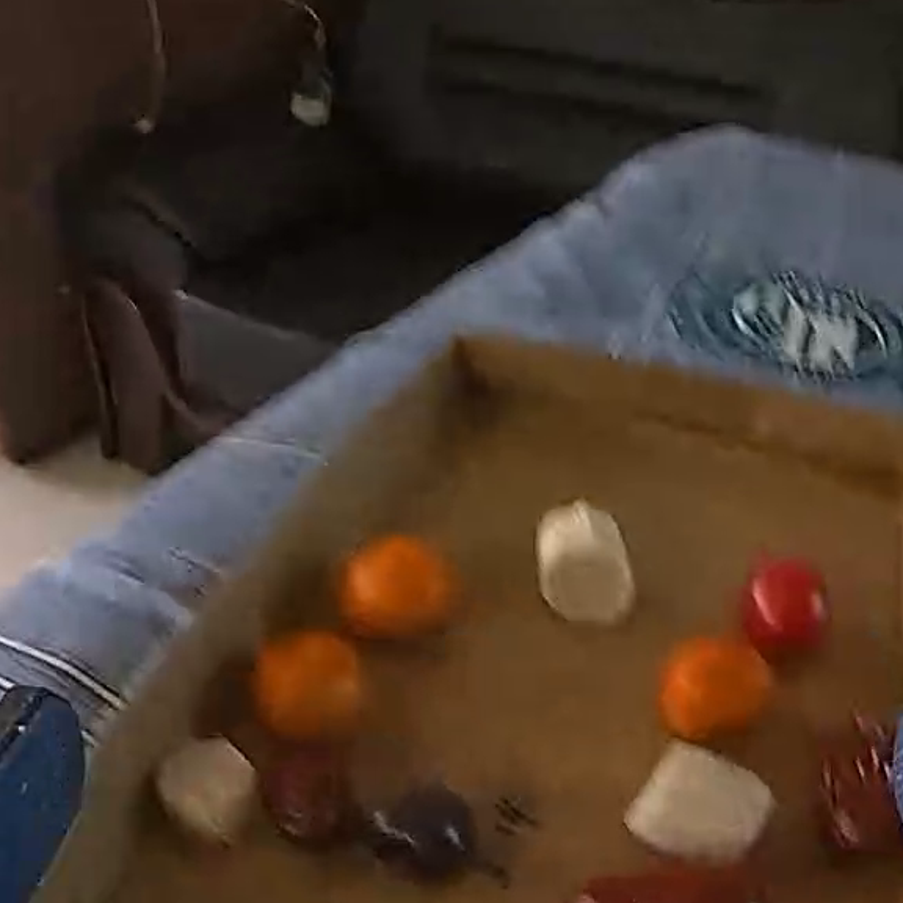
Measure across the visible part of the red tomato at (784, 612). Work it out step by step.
Physical size ≈ 3.4 cm
Edge pixels: (784, 558), (784, 665)
Size in the image = 665 − 558 = 107 px
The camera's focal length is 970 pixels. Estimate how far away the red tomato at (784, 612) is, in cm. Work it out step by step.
Depth = focal length × physical size ÷ size in the image = 970 × 3.4 ÷ 107 = 30.8 cm
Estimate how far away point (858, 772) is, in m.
0.230
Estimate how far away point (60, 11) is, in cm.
127.0
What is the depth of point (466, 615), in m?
0.305
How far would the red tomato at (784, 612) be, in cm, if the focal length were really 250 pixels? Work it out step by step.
Depth = focal length × physical size ÷ size in the image = 250 × 3.4 ÷ 107 = 7.9 cm
